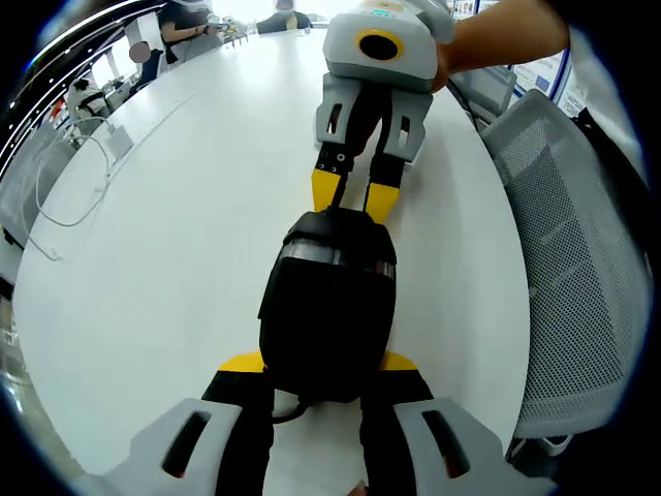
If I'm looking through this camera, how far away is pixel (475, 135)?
roughly 265 millimeters
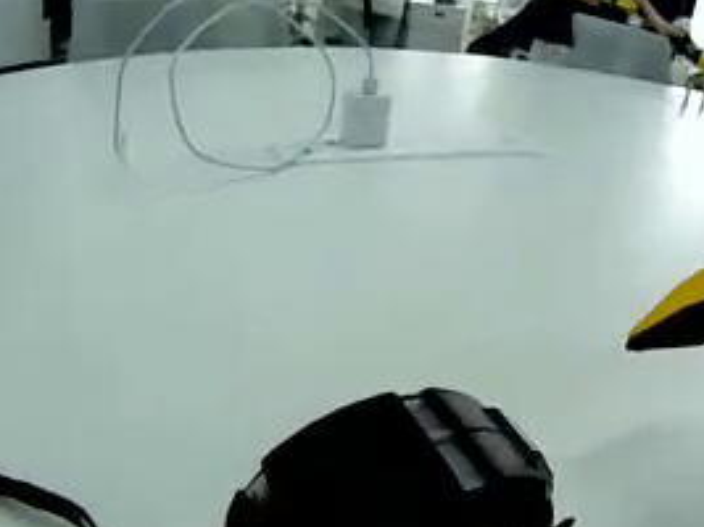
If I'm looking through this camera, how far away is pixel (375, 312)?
roughly 313 millimeters
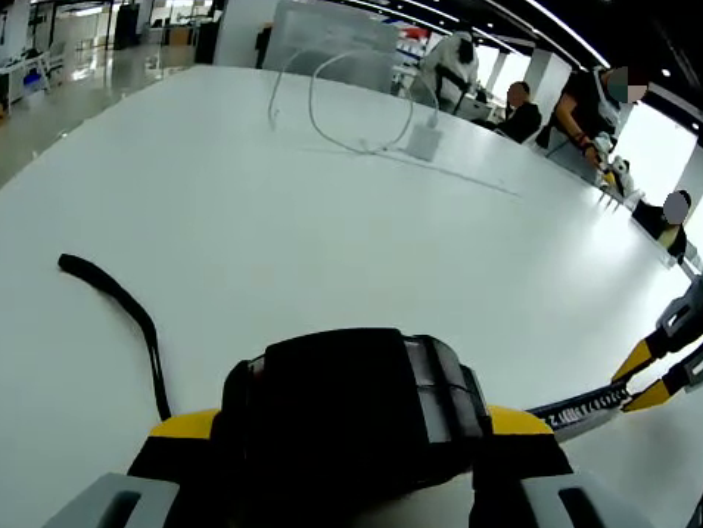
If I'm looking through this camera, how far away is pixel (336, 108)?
roughly 599 millimeters
